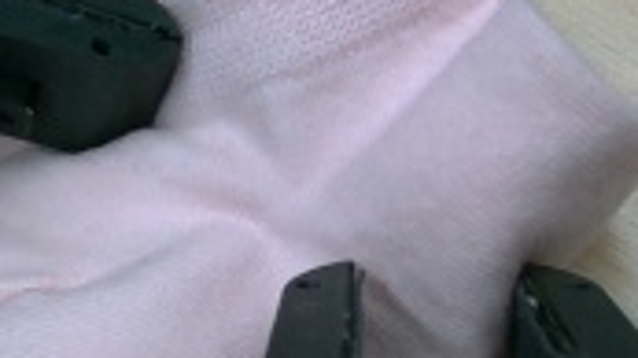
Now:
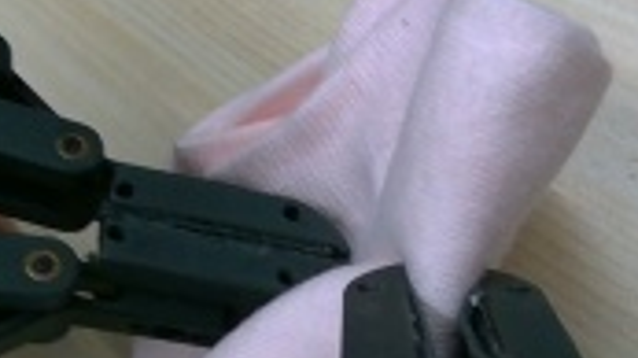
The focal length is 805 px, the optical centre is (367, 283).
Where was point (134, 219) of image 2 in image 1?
moved
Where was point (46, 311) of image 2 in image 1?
moved
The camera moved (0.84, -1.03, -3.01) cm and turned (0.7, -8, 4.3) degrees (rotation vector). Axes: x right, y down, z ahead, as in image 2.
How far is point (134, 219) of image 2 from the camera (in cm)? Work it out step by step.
In image 1: it moved, so can't triangulate
Estimated depth ≈ 14.4 cm
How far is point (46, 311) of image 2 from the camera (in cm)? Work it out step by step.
In image 1: it moved, so can't triangulate
Estimated depth ≈ 13.3 cm
